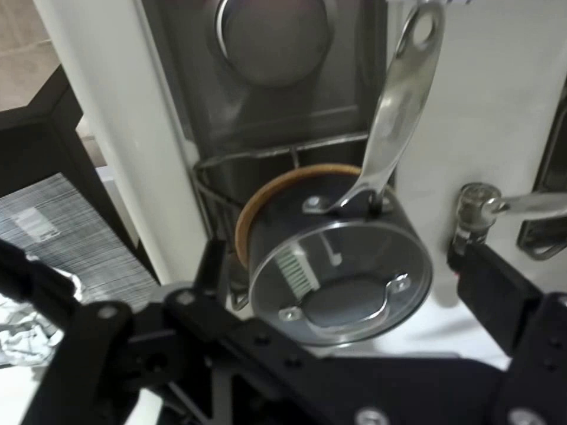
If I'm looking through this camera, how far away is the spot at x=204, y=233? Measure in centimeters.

The spot at x=204, y=233 is at a depth of 51.7 cm.

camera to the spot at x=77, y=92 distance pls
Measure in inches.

Measured from the camera, the spot at x=77, y=92 is 15.0 in away.

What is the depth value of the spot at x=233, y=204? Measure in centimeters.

Relative to the camera, the spot at x=233, y=204 sits at a depth of 48.5 cm.

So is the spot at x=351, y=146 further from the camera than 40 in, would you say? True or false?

False

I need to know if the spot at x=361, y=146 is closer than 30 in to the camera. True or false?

True

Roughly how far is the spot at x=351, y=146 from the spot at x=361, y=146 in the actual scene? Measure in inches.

Measured in 3D, the distance from the spot at x=351, y=146 to the spot at x=361, y=146 is 0.4 in.

